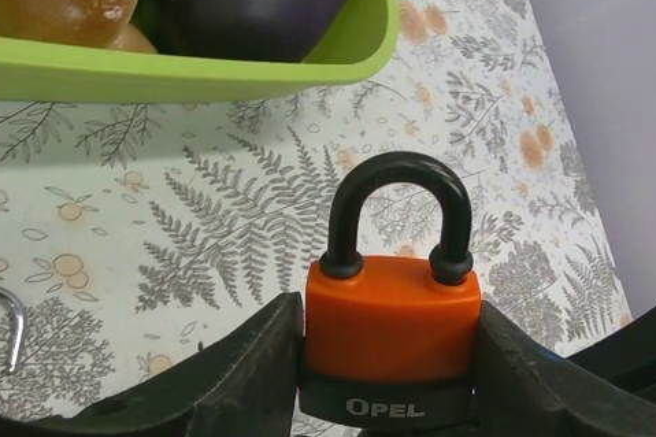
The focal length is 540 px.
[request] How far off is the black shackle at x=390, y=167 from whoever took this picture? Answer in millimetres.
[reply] 113 millimetres
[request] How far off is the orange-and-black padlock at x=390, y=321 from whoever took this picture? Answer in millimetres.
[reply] 122 millimetres
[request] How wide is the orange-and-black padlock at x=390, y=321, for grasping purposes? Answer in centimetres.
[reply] 4.0 centimetres
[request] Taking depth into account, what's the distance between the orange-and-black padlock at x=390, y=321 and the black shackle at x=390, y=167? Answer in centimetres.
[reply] 3.5 centimetres
